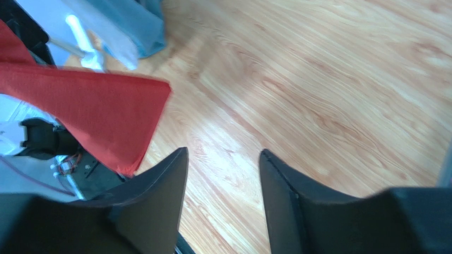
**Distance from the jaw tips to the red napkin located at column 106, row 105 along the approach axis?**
Roughly 30 mm ahead of the tips.

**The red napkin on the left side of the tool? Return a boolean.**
True

